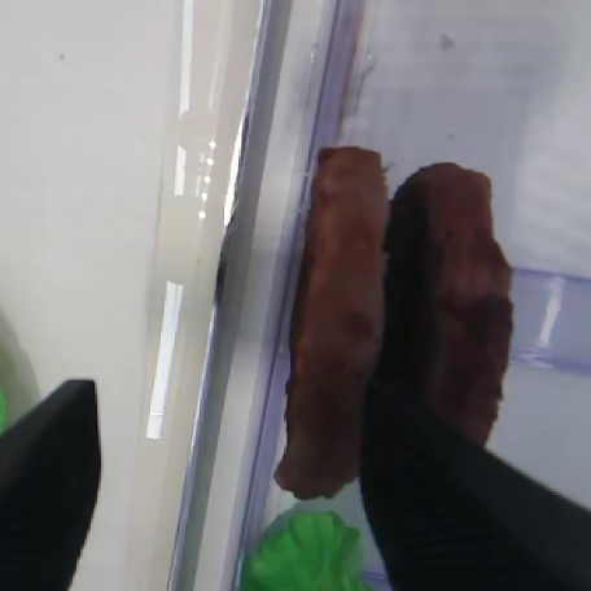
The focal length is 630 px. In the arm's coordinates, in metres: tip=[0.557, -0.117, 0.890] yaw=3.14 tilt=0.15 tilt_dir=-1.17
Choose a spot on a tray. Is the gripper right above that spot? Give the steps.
Tray: pixel (191, 261)
Spot straight below the gripper: (245, 291)
Gap right in the picture ≈ -0.019 m
Gap up in the picture ≈ 0.011 m
Picture right, in the arm's axes = (cos(yaw), sin(yaw)) = (cos(3.14), sin(3.14)) = (-1.000, 0.002)
Picture up, in the arm's axes = (-sin(yaw), cos(yaw)) = (-0.002, -1.000)
Move = gap right × picture right + gap up × picture up = -0.019 × (-1.000, 0.002) + 0.011 × (-0.002, -1.000) = (0.019, -0.011) m
Goal = tip + move = (0.557, -0.117) + (0.019, -0.011) = (0.576, -0.128) m
Length of the move = √(0.019² + (-0.011)²) = 0.022 m
Lined up (within 0.02 m)? 0.022 ≥ 0.02, so no
